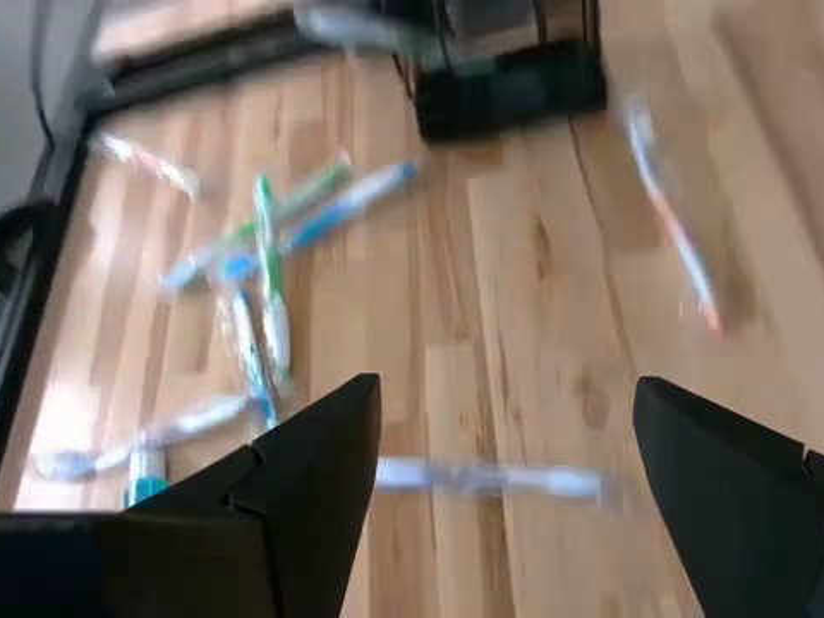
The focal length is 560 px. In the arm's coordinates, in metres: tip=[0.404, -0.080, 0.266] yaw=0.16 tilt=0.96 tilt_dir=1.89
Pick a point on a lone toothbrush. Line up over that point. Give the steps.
Lone toothbrush: at (493, 481)
Going straight down, the gripper lands at: (581, 588)
Gap right in the image ≈ -0.047 m
Gap up in the image ≈ 0.060 m
Image right, in the arm's axes = (cos(yaw), sin(yaw)) = (cos(0.16), sin(0.16)) = (0.987, 0.159)
Image up, in the arm's axes = (-sin(yaw), cos(yaw)) = (-0.159, 0.987)
Move = gap right · image right + gap up · image up = -0.047 · (0.987, 0.159) + 0.060 · (-0.159, 0.987) = (-0.056, 0.052) m
Goal = tip + move = (0.404, -0.080) + (-0.056, 0.052) = (0.348, -0.028) m
Length of the move = √((-0.056)² + 0.052²) = 0.076 m
Lined up to begin with (within 0.02 m)? 0.076 ≥ 0.02, so no
